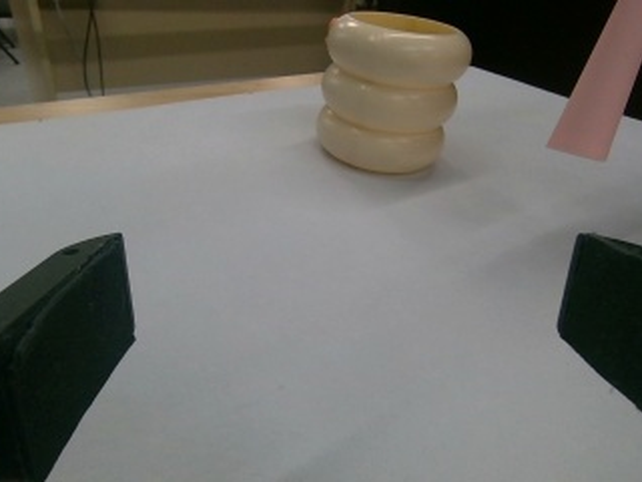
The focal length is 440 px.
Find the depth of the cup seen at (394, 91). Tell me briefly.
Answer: Maybe 299 mm.
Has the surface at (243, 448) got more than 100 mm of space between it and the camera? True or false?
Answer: true
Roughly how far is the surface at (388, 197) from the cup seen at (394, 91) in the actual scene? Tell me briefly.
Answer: Around 72 mm.
